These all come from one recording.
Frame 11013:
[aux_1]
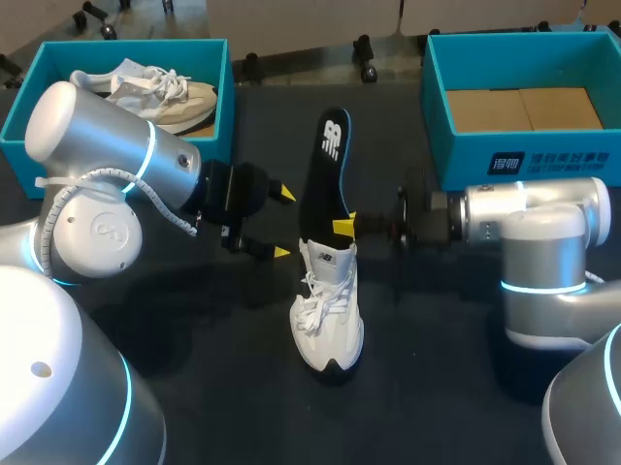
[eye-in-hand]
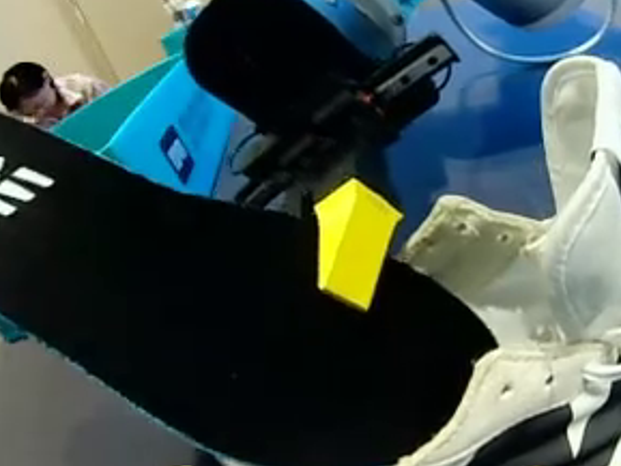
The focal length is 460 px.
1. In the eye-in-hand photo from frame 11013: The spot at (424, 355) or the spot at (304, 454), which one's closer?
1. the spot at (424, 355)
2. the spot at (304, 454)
2
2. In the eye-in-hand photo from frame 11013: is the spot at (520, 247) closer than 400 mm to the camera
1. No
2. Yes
2
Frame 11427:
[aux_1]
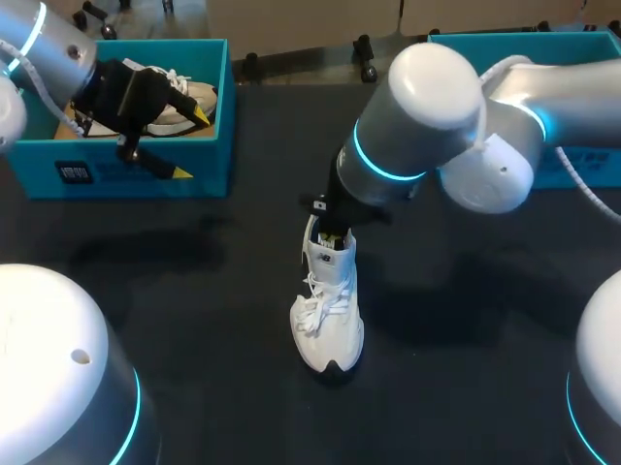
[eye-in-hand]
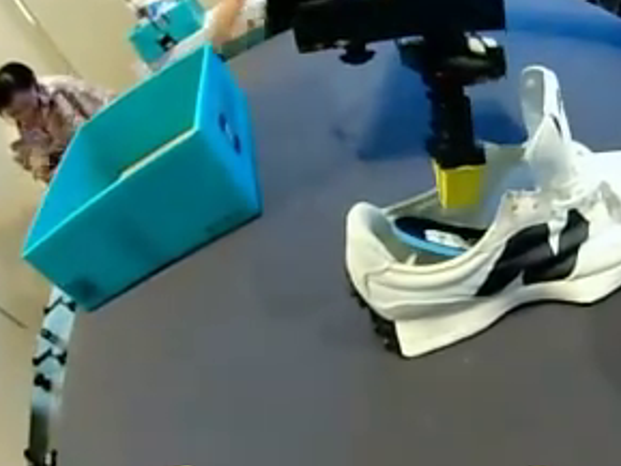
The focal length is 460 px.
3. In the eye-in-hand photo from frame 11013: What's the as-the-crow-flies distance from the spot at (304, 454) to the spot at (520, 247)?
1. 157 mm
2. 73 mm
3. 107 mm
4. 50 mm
3
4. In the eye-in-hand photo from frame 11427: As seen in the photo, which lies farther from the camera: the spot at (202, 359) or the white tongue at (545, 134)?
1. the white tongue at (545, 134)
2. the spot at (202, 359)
2
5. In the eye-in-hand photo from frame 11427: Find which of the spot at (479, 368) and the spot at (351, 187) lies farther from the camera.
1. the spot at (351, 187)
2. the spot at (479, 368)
1
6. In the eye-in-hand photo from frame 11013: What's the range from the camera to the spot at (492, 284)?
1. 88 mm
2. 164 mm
2
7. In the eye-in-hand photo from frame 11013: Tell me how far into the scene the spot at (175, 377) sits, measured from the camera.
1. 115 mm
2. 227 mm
1
